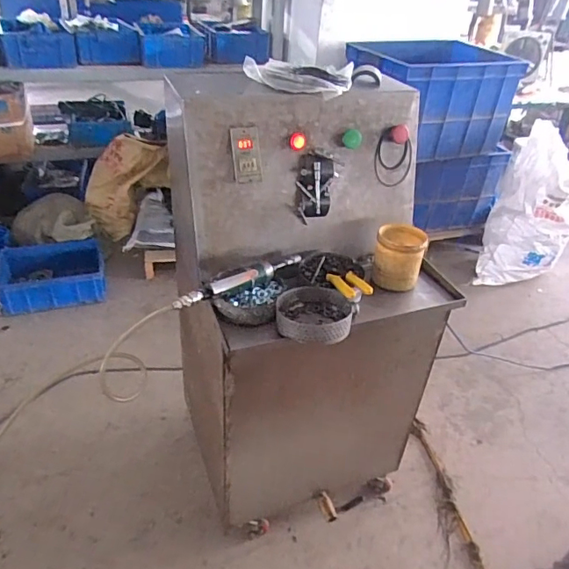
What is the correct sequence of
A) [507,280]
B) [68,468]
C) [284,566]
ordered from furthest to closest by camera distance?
1. [507,280]
2. [68,468]
3. [284,566]

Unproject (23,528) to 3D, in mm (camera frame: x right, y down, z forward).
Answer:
(-679, 633, 1270)

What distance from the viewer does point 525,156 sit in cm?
224.3

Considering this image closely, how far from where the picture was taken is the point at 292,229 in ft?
3.369

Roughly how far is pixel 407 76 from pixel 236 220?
4.498ft

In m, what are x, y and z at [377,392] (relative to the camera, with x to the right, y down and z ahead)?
(0.215, 0.252, 1.136)

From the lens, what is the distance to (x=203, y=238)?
0.958m

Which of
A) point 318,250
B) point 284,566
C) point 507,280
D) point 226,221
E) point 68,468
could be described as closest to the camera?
point 226,221

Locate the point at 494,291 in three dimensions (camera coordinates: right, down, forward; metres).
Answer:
(1.022, 0.036, 2.374)

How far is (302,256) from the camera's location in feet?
3.371

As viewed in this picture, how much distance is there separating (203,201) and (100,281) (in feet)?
4.317

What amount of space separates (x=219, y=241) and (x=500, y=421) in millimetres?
1268

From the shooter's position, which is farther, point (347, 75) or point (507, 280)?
point (507, 280)

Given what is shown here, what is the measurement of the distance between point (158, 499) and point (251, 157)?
998mm

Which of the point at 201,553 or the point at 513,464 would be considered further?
the point at 513,464

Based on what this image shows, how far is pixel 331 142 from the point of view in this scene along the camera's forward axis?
997 millimetres

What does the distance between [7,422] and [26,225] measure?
3.716 feet

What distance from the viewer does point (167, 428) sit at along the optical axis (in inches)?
61.76

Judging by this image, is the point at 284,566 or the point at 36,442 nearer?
the point at 284,566

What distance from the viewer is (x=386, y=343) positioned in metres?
1.033

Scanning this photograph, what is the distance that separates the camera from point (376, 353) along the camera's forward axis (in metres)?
1.039

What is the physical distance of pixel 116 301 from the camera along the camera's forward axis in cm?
209.8

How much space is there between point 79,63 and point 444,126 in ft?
5.933
